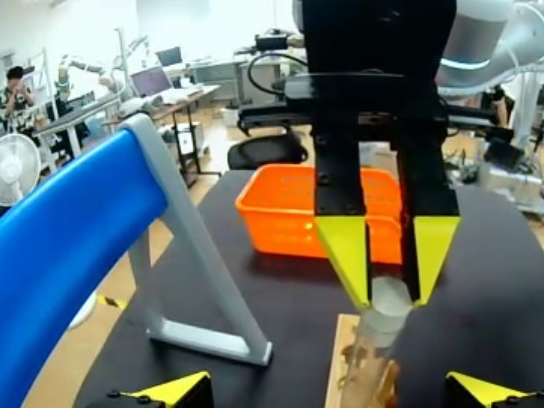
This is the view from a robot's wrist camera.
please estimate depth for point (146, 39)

About 286.8 centimeters from the camera.

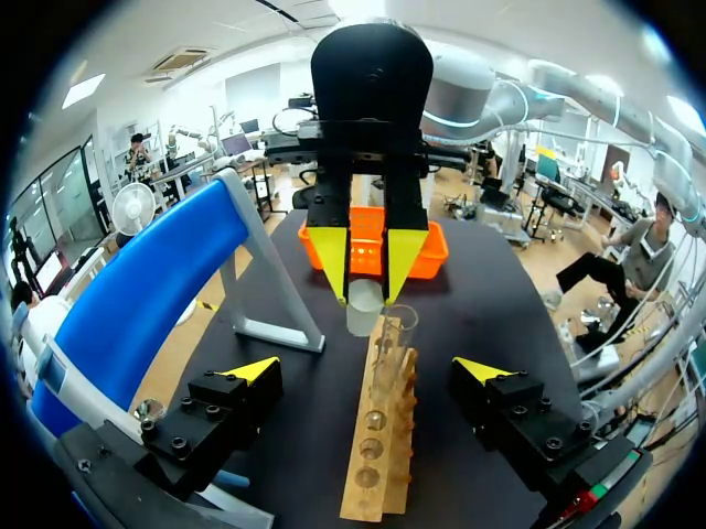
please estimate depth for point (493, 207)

About 193.5 centimeters from the camera.

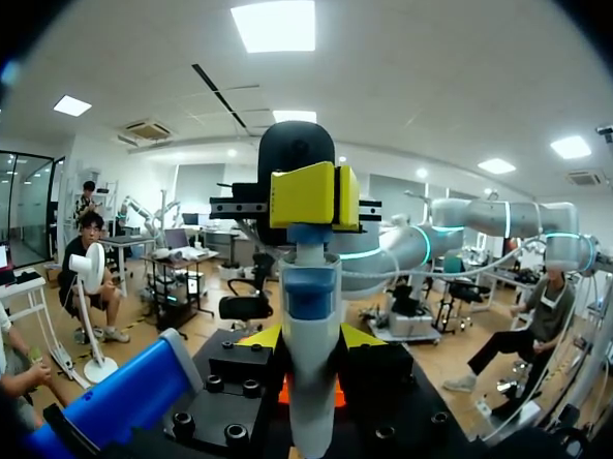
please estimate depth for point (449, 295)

About 300.8 centimeters from the camera.

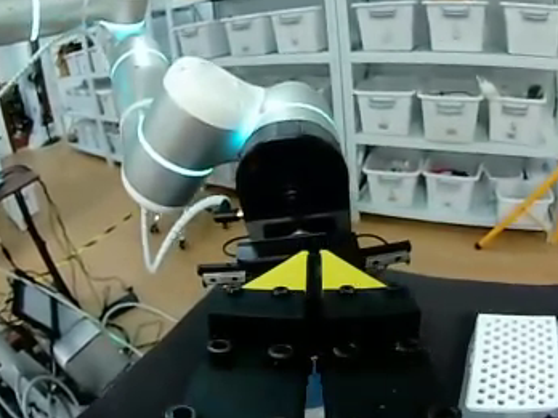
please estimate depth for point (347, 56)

About 145.1 centimeters from the camera.

